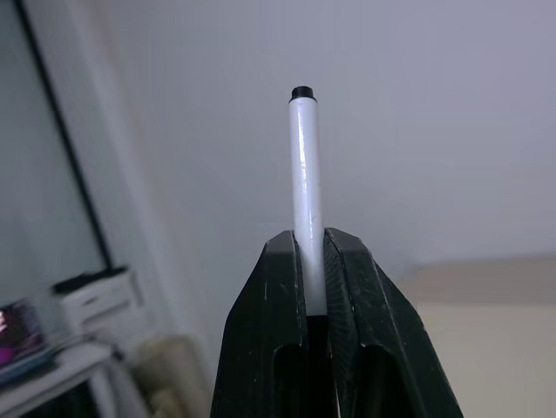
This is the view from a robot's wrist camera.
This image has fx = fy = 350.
Along the viewing direction, how far away is the spot at (351, 294)? Tell me briefly. Answer: It's roughly 65 millimetres from the lens.
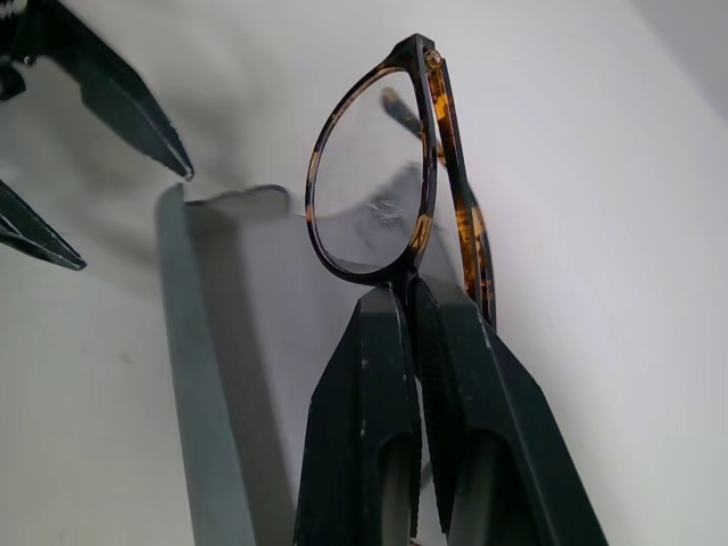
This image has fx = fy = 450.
Along the viewing direction, how far away is the spot at (188, 477)? Tell me briefly. Answer: It's roughly 156 millimetres from the lens.
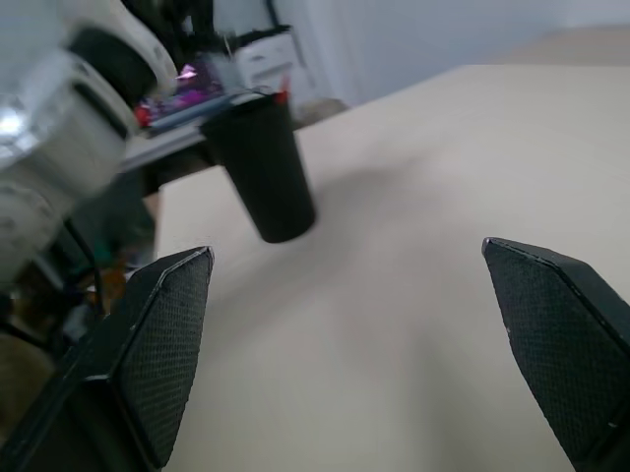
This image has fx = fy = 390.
Along the viewing direction, how far away is the spot at (93, 121)? Tell me briefly. Answer: It's roughly 226 millimetres from the lens.
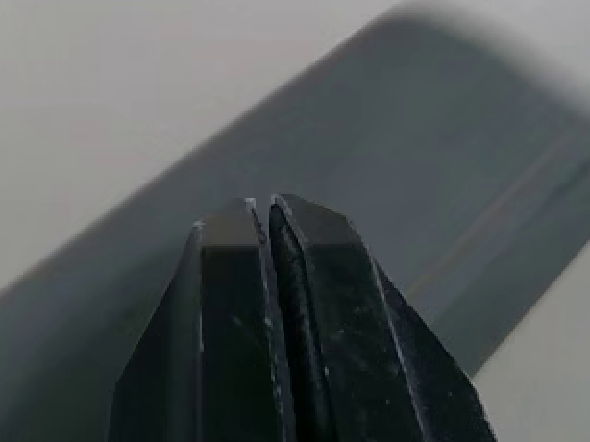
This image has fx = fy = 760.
Along the viewing direction, how far away is the spot at (479, 227)? Tell me briefly. Answer: It's roughly 138 millimetres from the lens.
